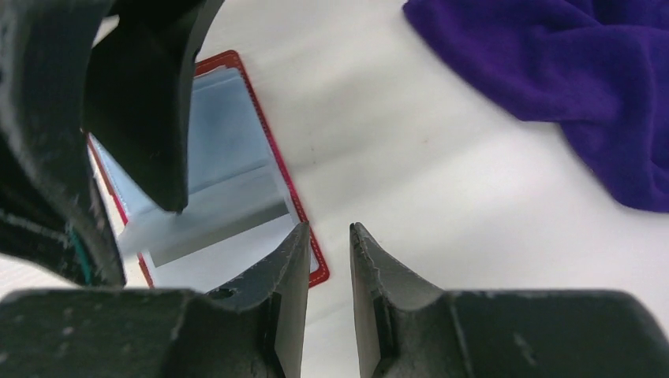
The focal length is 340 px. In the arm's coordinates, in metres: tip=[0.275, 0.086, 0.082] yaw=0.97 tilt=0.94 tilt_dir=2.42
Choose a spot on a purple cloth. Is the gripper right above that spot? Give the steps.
Purple cloth: at (563, 58)
Going straight down, the gripper lands at: (312, 220)
Offset right in the image ≈ 0.168 m
Offset up in the image ≈ 0.108 m
Image right, in the arm's axes = (cos(yaw), sin(yaw)) = (cos(0.97), sin(0.97)) = (0.565, 0.825)
Image up, in the arm's axes = (-sin(yaw), cos(yaw)) = (-0.825, 0.565)
Move = offset right · image right + offset up · image up = 0.168 · (0.565, 0.825) + 0.108 · (-0.825, 0.565) = (0.006, 0.200) m
New position = tip + move = (0.275, 0.086) + (0.006, 0.200) = (0.281, 0.286) m
Length of the move = √(0.006² + 0.200²) = 0.200 m
Lined up (within 0.02 m)? 0.200 ≥ 0.02, so no
